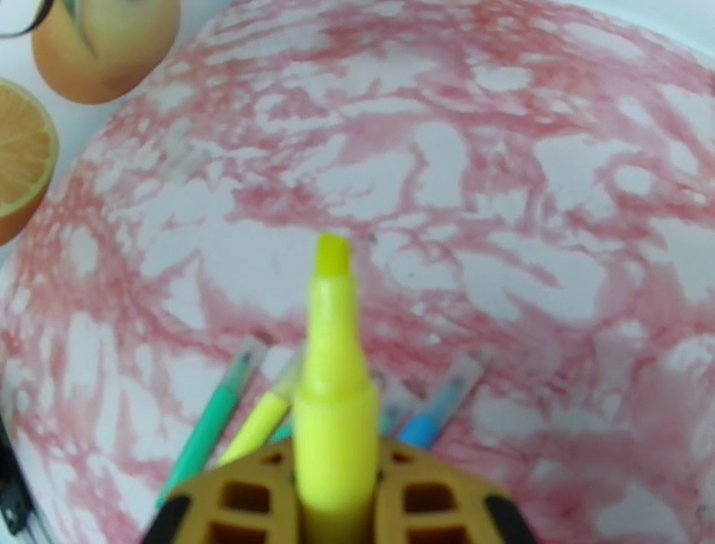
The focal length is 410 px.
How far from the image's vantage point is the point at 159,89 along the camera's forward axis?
451 millimetres

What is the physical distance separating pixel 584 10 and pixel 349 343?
43.9cm

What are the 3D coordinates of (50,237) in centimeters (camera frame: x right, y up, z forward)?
(-37.1, 3.8, 38.0)

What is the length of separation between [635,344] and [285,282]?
210 mm

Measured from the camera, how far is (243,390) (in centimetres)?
22.1

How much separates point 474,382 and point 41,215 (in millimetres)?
554

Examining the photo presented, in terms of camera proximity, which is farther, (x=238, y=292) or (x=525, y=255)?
(x=238, y=292)

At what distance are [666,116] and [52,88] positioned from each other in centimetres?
74.4

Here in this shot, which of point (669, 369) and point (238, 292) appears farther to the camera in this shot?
point (238, 292)

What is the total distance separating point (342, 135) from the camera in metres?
0.297

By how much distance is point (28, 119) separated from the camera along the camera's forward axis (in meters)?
0.415

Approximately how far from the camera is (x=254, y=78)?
379 mm

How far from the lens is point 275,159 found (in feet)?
1.006

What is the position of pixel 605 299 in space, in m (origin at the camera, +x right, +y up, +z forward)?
(0.135, -0.016, 0.188)

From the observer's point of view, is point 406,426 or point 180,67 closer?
point 406,426

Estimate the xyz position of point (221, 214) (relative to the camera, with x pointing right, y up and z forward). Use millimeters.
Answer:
(-104, 44, 296)

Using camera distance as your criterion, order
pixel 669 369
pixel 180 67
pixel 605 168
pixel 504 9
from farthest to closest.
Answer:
pixel 180 67 → pixel 504 9 → pixel 605 168 → pixel 669 369

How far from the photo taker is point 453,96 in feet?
0.934

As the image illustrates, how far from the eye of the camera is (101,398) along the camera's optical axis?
0.253m

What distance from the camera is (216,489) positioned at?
64 mm

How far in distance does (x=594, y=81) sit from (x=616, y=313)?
19.6 cm

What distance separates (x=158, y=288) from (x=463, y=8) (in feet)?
1.295

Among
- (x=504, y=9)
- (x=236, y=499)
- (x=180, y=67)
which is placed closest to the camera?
(x=236, y=499)
